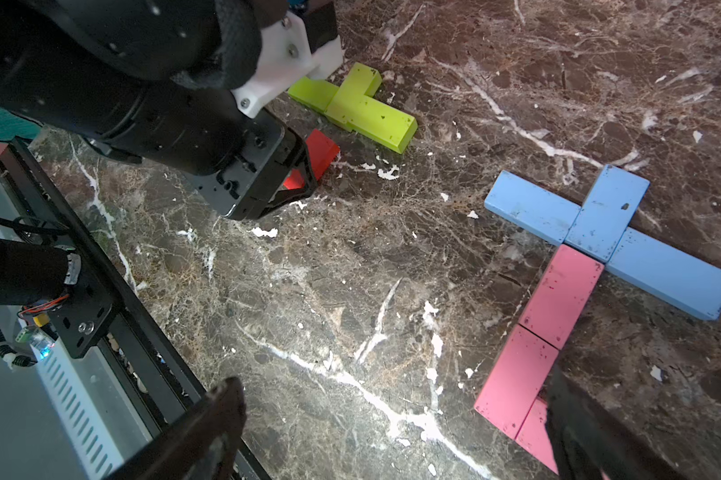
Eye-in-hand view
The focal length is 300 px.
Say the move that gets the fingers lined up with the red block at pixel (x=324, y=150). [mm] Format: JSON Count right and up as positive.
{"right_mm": -68, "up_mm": 14}
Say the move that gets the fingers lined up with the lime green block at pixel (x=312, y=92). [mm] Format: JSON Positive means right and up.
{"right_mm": -86, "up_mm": 59}
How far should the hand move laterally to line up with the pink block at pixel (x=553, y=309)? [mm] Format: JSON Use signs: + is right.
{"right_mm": 106}
